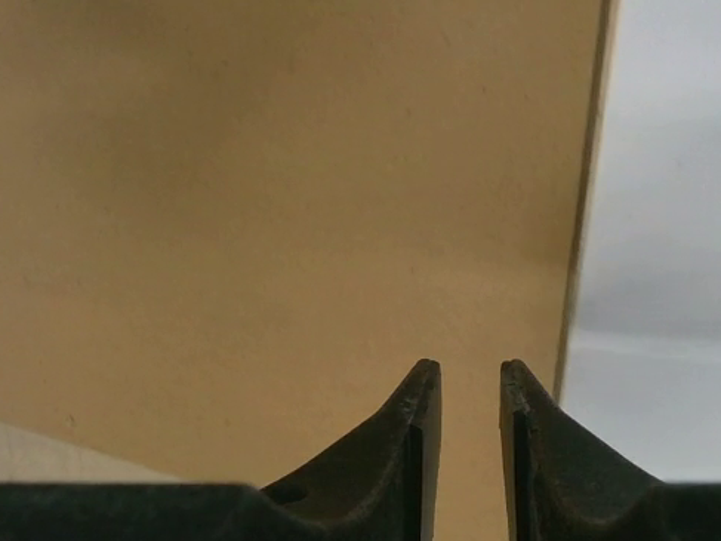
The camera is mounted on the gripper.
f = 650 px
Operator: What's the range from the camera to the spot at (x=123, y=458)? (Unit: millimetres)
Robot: I'd estimate 301 mm.
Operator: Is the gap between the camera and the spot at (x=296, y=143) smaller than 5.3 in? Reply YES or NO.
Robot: NO
